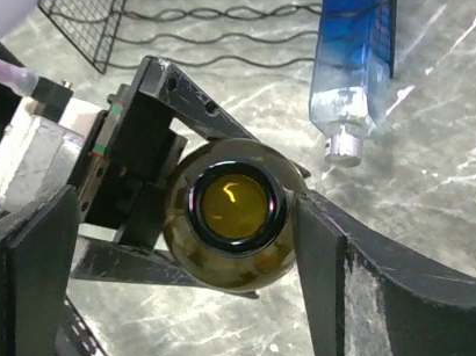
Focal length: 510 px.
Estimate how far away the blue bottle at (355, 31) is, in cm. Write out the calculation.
Physical size ~ 7.5 cm
Endpoints: (320, 27), (392, 36)
Apparent size = sqrt((392 - 320)**2 + (36 - 27)**2) = 73 px
Distance from the camera = focal length * physical size / apparent size = 510 * 7.5 / 73 = 52.4 cm
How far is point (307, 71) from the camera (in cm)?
58.8
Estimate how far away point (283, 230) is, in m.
0.231
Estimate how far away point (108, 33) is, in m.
0.703
